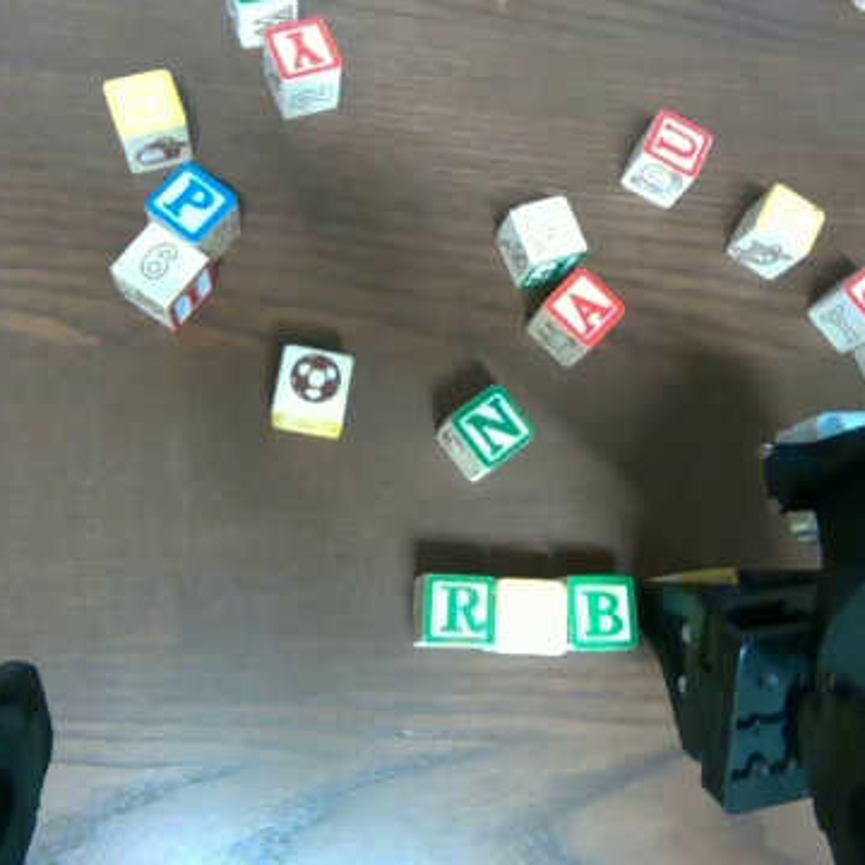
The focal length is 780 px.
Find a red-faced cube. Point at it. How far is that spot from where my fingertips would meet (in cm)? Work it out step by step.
Where the fingertips would meet: pixel (410, 709), depth ≈ 9.5 cm
Red-faced cube: pixel (582, 311), depth ≈ 35.7 cm
Ahead = object depth - fingertip depth = 35.7 - 9.5 = 26.2 cm
Right of the fingertips ≈ 7.6 cm
Down from the fingertips ≈ -9.0 cm
Distance = sqrt(ahead^2 + right^2 + down^2) = sqrt(26.2^2 + 7.6^2 + (-9.0)^2) = 28.7 cm
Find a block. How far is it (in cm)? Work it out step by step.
Pixel: (142, 94)
Opposite edges: (119, 130), (183, 109)
Apparent span = sqrt((183 - 119)^2 + (130 - 109)^2) = 67 px
Actual span ≈ 3.0 cm
Distance = focal length * actual span / apparent span = 780 * 3.0 / 67 = 34.9 cm
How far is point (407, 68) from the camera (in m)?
0.41
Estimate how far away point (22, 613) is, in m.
0.32
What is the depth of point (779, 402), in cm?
39.7
